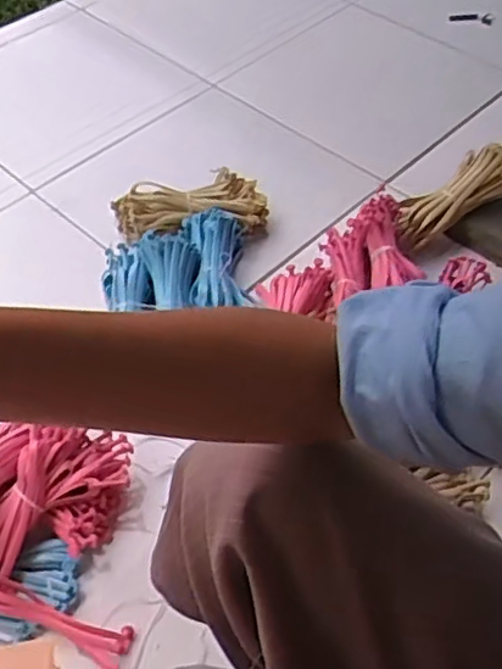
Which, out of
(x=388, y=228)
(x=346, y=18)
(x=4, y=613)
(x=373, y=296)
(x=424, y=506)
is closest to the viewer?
(x=373, y=296)

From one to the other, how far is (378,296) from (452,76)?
121.5 centimetres

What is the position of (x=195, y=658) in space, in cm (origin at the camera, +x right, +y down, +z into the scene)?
(-5.4, 31.5, 71.0)

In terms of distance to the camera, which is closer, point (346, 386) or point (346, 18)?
point (346, 386)

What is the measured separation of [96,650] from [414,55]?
1147mm

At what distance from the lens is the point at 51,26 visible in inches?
55.43

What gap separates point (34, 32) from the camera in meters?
1.417

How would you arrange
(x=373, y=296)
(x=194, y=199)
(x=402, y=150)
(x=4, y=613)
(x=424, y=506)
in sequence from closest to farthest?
(x=373, y=296) → (x=424, y=506) → (x=4, y=613) → (x=194, y=199) → (x=402, y=150)

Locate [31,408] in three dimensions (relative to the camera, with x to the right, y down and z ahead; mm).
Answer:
(-85, 29, 282)

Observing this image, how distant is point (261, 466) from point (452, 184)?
707 millimetres

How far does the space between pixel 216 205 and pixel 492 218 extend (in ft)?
1.254

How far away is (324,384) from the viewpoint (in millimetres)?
348

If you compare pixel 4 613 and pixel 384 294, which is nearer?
pixel 384 294

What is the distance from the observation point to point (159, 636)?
728mm

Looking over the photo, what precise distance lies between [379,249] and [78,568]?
0.514 m

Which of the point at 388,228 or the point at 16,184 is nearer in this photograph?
the point at 388,228

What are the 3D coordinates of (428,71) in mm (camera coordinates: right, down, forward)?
(342, -508, 1399)

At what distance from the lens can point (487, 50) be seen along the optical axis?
4.565 ft

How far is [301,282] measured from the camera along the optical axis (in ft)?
3.081

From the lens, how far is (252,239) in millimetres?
1046

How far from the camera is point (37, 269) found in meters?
1.170

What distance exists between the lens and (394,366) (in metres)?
0.322

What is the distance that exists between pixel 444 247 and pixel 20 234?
634mm
